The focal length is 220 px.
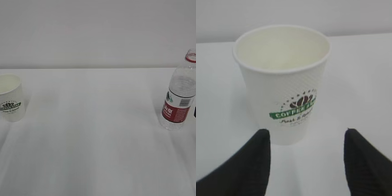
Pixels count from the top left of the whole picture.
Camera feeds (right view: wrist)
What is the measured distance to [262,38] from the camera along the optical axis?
0.760ft

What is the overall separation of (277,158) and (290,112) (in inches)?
2.57

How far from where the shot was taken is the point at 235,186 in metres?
0.073

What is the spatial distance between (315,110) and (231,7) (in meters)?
0.270

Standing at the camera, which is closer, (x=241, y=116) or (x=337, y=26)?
(x=241, y=116)

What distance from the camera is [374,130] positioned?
0.282 m

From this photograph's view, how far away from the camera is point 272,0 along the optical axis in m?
0.425

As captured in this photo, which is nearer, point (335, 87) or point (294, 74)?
point (294, 74)

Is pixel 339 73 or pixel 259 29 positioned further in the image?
pixel 339 73

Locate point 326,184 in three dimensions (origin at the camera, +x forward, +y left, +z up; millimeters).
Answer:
(229, -33, -88)

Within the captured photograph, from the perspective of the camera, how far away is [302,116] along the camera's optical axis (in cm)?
23.3

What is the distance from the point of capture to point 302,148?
0.858 feet

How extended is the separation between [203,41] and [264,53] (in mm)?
280

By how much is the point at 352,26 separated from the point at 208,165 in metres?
0.415

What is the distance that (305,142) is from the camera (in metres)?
0.267

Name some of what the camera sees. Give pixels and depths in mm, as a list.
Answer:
- cup (281, 81): 181 mm

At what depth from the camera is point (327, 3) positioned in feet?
1.469

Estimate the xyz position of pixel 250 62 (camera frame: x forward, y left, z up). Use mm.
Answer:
(224, 44, 36)
